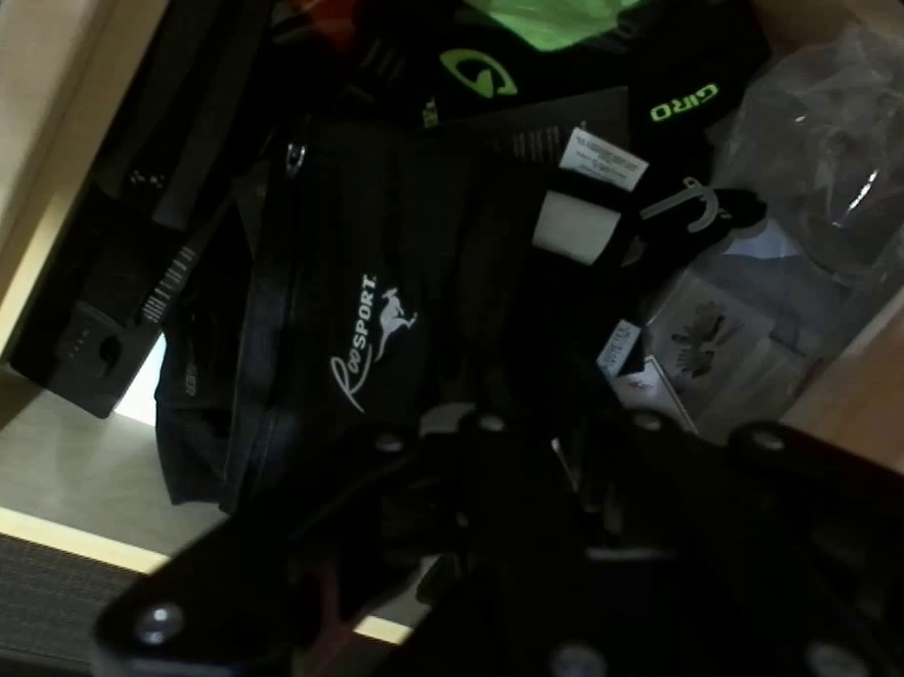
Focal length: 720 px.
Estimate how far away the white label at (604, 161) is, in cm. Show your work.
True size ≈ 3.2 cm
Edges: (567, 146), (640, 177)
Apparent size = √((640 − 567)² + (177 − 146)²) = 79 px
Distance = focal length × true size / apparent size = 720 × 3.2 / 79 = 29.2 cm
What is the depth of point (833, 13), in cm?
25.1
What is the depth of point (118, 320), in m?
0.304
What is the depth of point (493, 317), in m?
0.271
